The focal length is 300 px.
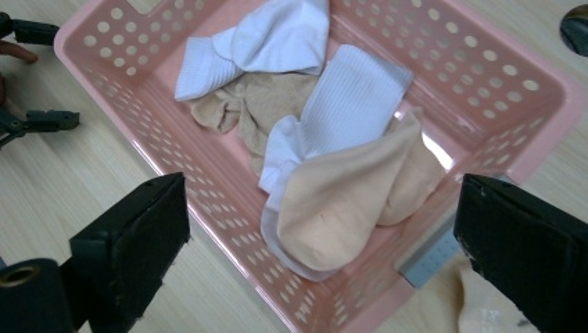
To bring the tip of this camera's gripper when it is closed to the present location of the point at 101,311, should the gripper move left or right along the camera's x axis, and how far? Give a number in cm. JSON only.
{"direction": "left", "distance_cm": 4.7}

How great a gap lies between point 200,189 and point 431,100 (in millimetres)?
202

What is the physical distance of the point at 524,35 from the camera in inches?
10.16

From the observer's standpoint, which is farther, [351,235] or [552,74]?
[351,235]

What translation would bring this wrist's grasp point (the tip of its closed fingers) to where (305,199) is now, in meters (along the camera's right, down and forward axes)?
(0.000, 0.017, 0.105)

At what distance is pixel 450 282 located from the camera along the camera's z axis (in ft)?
0.77

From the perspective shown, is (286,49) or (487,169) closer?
(487,169)

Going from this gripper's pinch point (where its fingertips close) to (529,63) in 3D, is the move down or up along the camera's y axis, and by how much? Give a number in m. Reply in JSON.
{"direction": "up", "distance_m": 0.066}

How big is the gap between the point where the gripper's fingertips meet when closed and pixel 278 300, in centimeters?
9.5

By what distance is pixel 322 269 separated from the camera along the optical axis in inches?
8.63

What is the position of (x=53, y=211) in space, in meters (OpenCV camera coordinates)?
(-0.235, 0.044, 0.293)

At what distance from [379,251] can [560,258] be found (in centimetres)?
18.1

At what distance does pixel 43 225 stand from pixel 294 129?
26.7 centimetres

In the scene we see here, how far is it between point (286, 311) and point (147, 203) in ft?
0.42

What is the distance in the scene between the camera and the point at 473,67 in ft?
0.68

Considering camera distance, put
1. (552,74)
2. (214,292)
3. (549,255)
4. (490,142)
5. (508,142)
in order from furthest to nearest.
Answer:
1. (214,292)
2. (490,142)
3. (508,142)
4. (552,74)
5. (549,255)

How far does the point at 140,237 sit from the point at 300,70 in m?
0.22

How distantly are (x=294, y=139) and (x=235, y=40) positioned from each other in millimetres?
102

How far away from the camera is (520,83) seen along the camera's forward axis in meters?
0.19

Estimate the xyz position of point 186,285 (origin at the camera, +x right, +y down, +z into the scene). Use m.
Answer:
(-0.093, 0.104, 0.262)

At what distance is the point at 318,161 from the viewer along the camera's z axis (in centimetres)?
22.1

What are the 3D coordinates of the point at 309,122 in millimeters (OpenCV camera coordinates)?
(13, -34, 234)

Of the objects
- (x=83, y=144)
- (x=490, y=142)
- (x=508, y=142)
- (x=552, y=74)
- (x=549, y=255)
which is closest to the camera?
(x=549, y=255)

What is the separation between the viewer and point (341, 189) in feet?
0.73

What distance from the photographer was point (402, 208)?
0.24m

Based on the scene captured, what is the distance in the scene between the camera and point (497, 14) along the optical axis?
26.4 centimetres

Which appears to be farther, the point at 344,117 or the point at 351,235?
the point at 344,117
